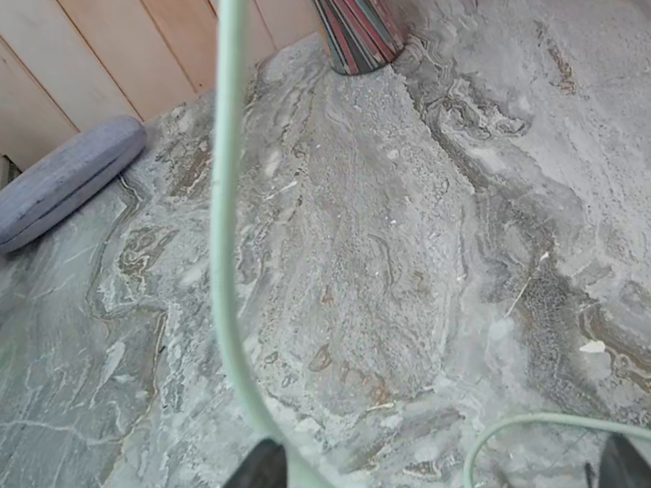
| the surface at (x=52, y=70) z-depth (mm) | 655 |
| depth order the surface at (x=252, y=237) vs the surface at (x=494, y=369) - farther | surface at (x=252, y=237) |
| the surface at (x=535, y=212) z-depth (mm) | 332 |
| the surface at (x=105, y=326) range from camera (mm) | 429 |
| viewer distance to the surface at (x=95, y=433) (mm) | 371 |
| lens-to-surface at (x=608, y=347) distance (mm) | 261 |
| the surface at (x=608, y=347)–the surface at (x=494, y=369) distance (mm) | 61 |
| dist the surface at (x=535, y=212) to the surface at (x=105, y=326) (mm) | 310 |
